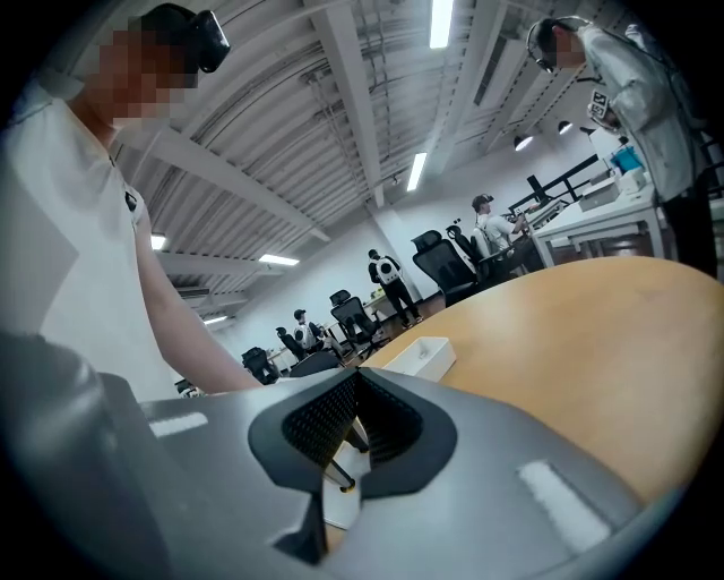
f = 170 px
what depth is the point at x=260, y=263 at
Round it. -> 13 feet
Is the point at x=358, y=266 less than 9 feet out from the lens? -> no
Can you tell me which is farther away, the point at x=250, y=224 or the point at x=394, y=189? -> the point at x=394, y=189
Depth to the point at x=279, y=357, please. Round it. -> 14 feet
